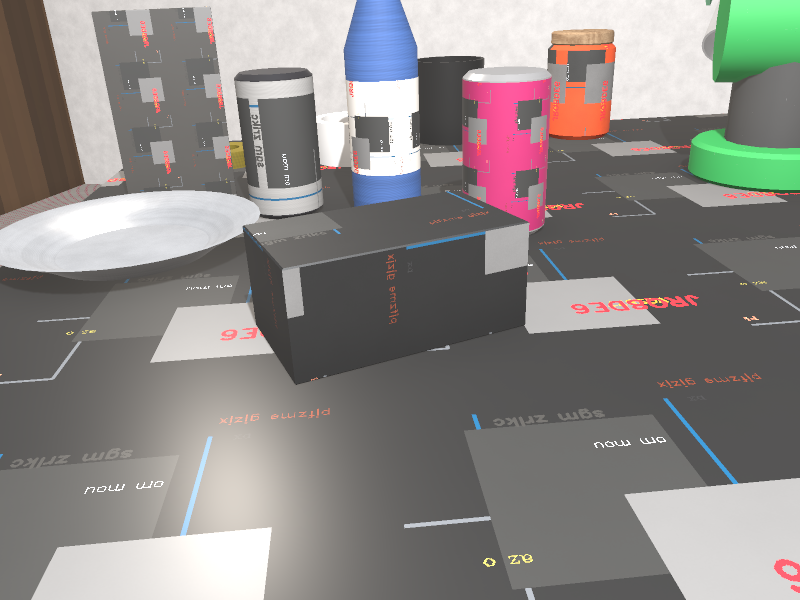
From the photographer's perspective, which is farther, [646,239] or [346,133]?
[346,133]

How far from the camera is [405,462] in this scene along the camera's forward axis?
282mm

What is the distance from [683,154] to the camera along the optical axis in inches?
30.44

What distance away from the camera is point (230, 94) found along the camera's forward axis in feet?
12.47

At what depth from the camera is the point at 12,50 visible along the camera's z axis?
12.137ft

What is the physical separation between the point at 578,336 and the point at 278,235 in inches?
6.80

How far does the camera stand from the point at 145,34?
58.4 cm

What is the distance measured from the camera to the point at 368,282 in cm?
33.8

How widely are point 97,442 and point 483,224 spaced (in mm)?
216

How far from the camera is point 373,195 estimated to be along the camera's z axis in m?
0.58

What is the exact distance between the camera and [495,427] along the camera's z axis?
0.30 meters

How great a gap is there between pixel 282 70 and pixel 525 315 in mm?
327

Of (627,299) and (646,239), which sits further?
(646,239)

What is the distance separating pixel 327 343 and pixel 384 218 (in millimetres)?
84

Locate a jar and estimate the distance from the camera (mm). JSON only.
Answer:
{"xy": [581, 83], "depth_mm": 835}

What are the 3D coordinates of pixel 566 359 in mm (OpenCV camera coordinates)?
(87, 31, 355)

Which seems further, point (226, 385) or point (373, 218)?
point (373, 218)

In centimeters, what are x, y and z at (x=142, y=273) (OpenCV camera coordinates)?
(-18.1, -1.9, 47.9)
